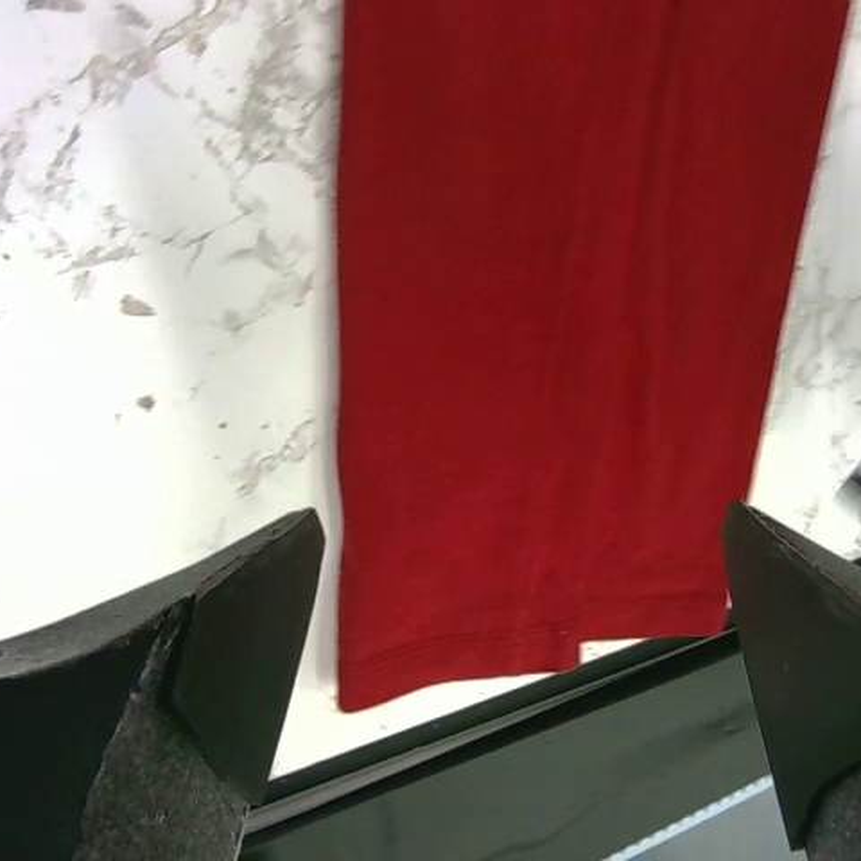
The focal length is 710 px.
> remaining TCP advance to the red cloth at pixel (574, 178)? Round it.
19 centimetres from the fingertips.
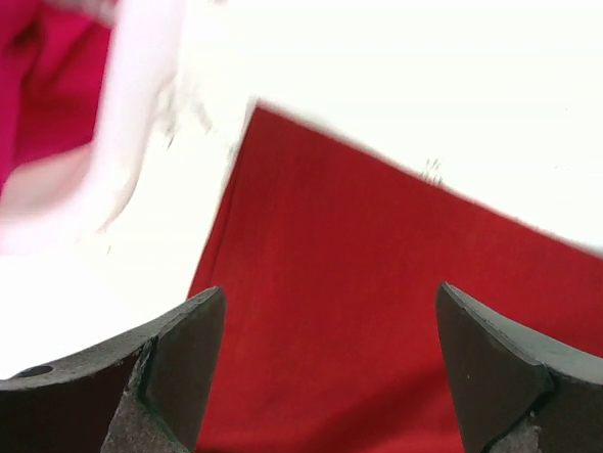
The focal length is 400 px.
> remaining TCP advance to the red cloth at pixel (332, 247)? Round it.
7 centimetres from the fingertips.
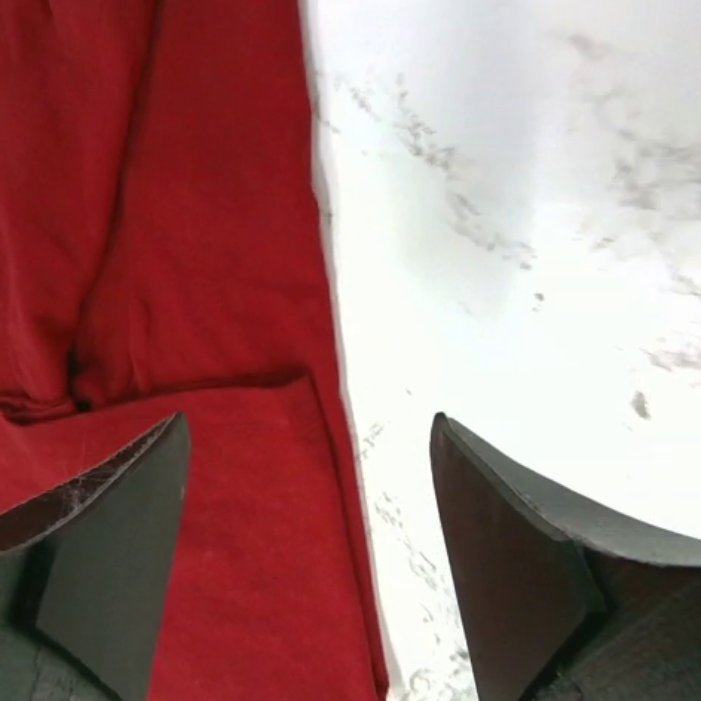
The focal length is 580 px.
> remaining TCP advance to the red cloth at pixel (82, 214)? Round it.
12 centimetres from the fingertips.
